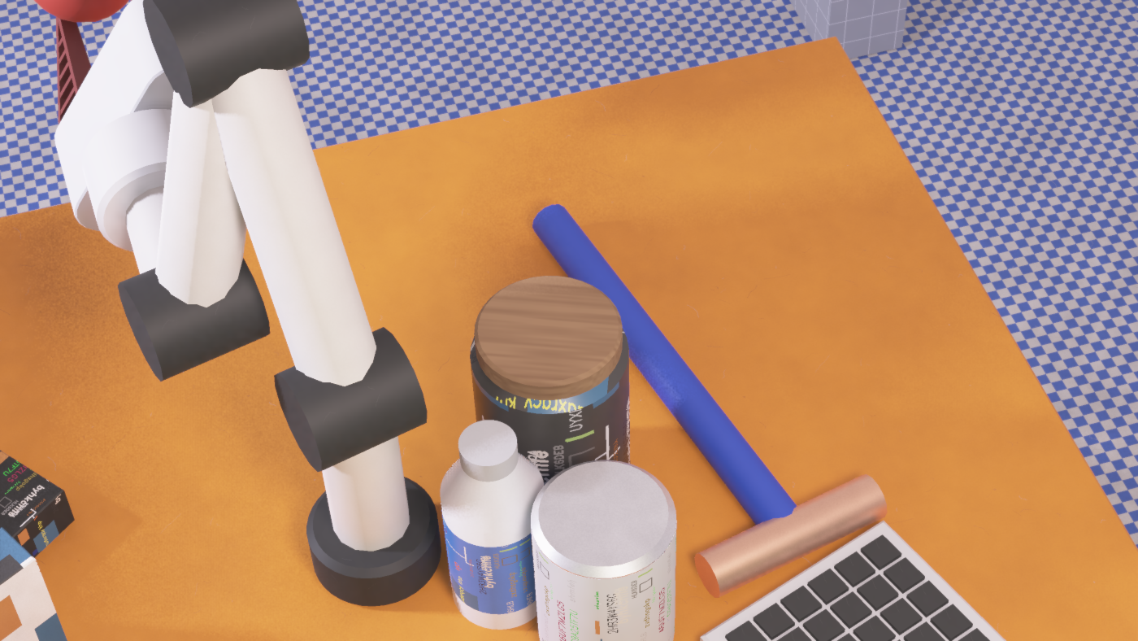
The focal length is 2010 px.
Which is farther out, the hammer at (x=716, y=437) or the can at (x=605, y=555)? hammer
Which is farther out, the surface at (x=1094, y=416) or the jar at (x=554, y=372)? surface at (x=1094, y=416)
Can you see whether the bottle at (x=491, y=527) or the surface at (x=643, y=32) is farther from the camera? surface at (x=643, y=32)
